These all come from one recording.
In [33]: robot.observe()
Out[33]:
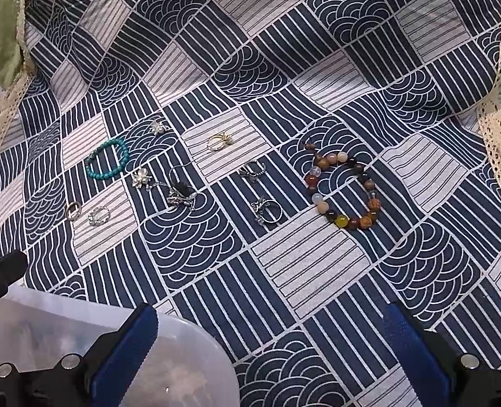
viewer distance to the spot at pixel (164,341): 12.7 centimeters.
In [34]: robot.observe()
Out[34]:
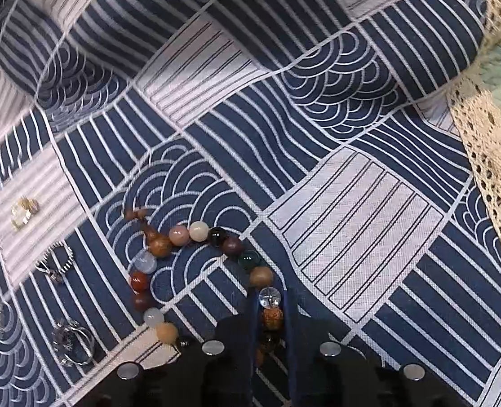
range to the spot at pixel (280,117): 16.3 centimeters.
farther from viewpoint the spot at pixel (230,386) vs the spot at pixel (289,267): The spot at pixel (289,267).
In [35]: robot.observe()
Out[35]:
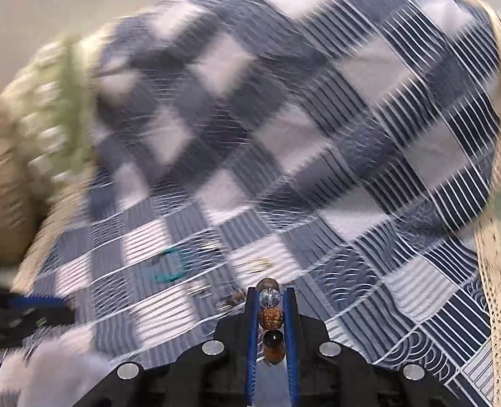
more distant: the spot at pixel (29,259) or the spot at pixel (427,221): The spot at pixel (29,259).
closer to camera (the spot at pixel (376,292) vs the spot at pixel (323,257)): The spot at pixel (376,292).
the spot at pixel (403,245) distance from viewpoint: 33.0 centimeters.
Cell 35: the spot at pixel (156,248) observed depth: 41.1 centimeters.
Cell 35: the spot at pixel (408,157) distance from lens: 31.7 centimeters.
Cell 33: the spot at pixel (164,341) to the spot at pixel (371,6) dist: 33.5 centimeters.
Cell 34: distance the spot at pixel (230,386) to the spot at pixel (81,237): 12.0 centimeters.
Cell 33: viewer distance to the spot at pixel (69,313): 13.7 centimeters.
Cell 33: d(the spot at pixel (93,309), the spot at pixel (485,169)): 36.2 centimeters.
